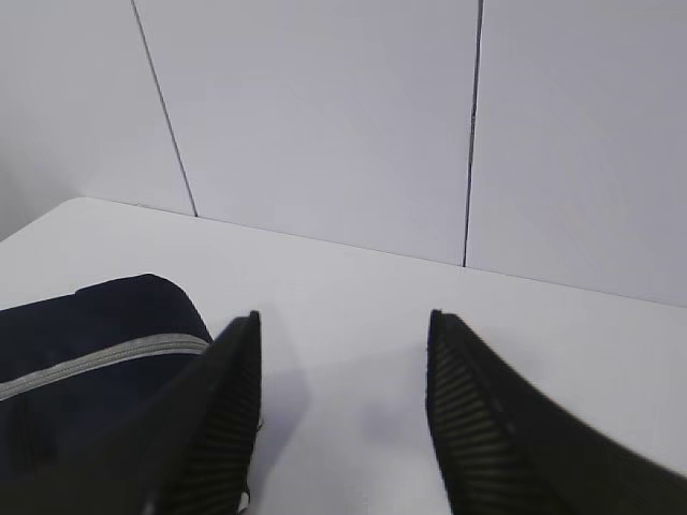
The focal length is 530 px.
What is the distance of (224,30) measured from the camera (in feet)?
1.896

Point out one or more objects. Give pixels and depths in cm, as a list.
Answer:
- bag (98, 343): 30.2 cm

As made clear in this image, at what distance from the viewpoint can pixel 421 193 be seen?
0.596m

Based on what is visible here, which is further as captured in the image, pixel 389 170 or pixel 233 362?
pixel 389 170

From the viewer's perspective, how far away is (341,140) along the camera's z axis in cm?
59.9

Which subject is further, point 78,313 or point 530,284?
point 530,284

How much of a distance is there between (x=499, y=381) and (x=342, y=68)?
0.498 meters

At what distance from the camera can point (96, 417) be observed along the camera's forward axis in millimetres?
275

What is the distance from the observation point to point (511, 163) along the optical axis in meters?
0.526

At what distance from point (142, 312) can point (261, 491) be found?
0.204m

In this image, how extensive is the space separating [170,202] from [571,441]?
810 mm

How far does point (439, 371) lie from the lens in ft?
0.349

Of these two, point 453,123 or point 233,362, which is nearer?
point 233,362

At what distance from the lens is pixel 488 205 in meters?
0.566

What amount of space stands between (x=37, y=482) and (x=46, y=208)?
106.4cm

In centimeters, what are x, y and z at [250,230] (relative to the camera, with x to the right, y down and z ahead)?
(-13.9, -1.1, 76.5)

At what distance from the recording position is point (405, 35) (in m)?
0.495

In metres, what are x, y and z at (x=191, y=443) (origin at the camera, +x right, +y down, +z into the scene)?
(-0.021, 0.028, 0.071)
